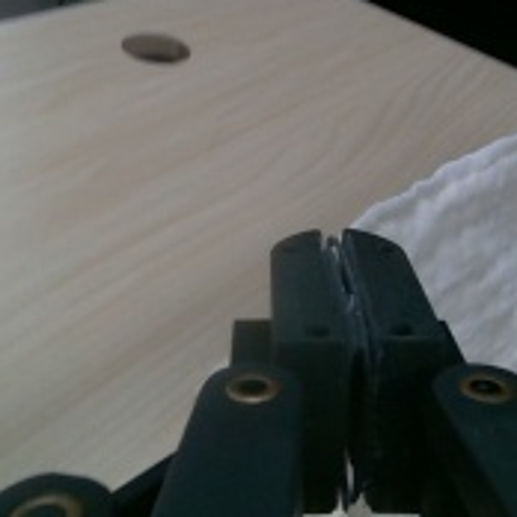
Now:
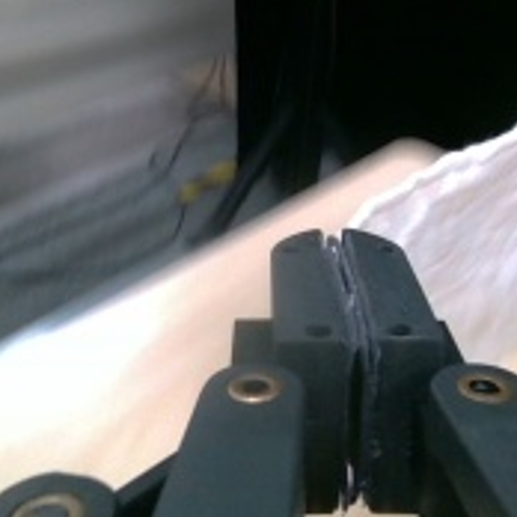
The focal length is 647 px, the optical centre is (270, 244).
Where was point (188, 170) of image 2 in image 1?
hidden
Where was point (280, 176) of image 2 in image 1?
hidden
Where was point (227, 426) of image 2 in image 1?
on the gripper
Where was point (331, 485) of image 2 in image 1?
on the gripper
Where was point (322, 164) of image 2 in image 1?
hidden
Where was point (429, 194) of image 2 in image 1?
moved
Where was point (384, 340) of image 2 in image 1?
on the gripper
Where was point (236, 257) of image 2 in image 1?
[56, 31]
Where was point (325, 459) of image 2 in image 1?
on the gripper
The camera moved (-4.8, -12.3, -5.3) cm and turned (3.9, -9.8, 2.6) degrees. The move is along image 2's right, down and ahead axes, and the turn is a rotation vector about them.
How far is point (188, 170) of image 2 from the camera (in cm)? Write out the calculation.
Match in image 1: hidden, so can't triangulate
Depth by eye: about 184.5 cm
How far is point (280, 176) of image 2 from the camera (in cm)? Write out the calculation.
Match in image 1: hidden, so can't triangulate
Depth by eye: about 153.6 cm
